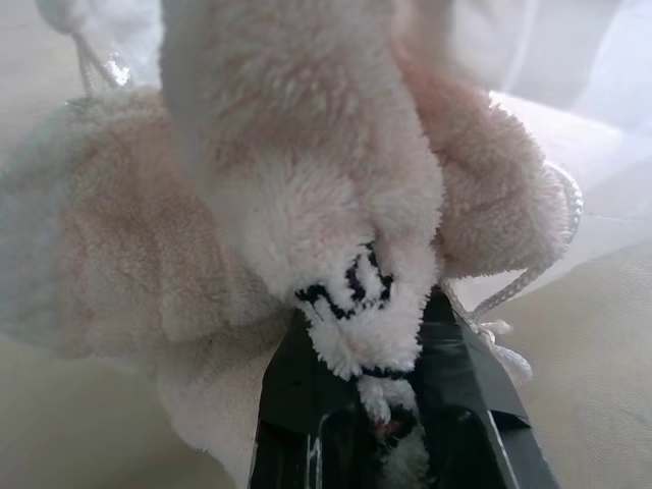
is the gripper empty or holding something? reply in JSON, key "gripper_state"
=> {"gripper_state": "holding something"}
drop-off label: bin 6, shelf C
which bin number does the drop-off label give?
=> The label says bin 6.
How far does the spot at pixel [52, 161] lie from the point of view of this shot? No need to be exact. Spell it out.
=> Seventy-four millimetres
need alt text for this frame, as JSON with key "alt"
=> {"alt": "Black gripper jaws around part of a fluffy pale pink item with dark stitching, on a light surface"}
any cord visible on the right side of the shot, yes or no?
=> Yes, there's a pale braided cord on the right.
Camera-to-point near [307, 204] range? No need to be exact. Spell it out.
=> Fifty-four millimetres
